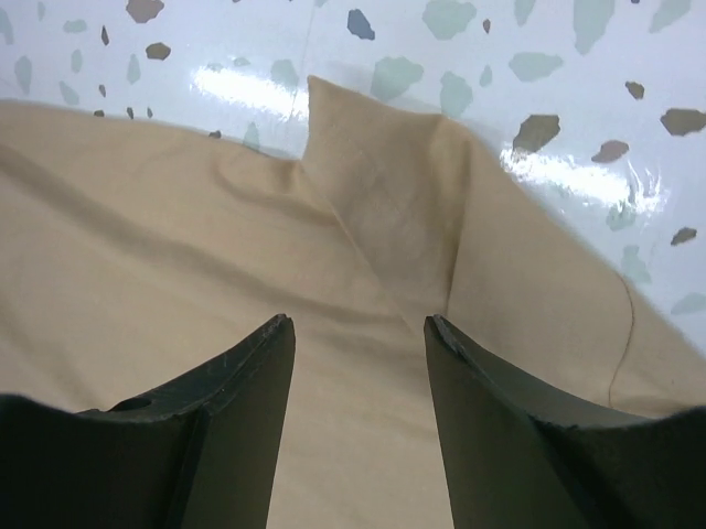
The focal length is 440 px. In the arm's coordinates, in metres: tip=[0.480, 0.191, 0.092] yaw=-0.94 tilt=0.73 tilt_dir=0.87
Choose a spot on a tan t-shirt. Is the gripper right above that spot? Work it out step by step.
Tan t-shirt: at (156, 241)
Where the gripper would land: (384, 290)
Offset right in the picture: about -0.132 m
Offset up in the picture: about 0.019 m
Picture right, in the arm's axes = (cos(yaw), sin(yaw)) = (cos(-0.94), sin(-0.94)) = (0.590, -0.808)
Picture up, in the arm's axes = (-sin(yaw), cos(yaw)) = (0.808, 0.590)
Move = offset right * picture right + offset up * picture up = -0.132 * (0.590, -0.808) + 0.019 * (0.808, 0.590) = (-0.063, 0.118) m
Goal = tip + move = (0.480, 0.191) + (-0.063, 0.118) = (0.417, 0.309) m
Distance to move = sqrt((-0.063)^2 + 0.118^2) = 0.134 m
Lined up (within 0.02 m)? 0.134 >= 0.02, so no
